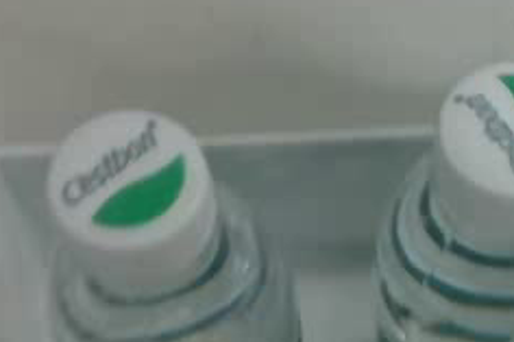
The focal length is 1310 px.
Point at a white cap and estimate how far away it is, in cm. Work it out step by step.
Position in the image: (131, 197)
Opposite edges: (104, 114), (163, 291)
Apparent span = sqrt((163 - 104)^2 + (291 - 114)^2) = 187 px
True span: about 3.9 cm
Depth = focal length * true span / apparent span = 1310 * 3.9 / 187 = 27.3 cm
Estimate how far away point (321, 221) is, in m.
0.450
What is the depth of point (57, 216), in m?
0.264
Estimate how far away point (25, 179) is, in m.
0.405
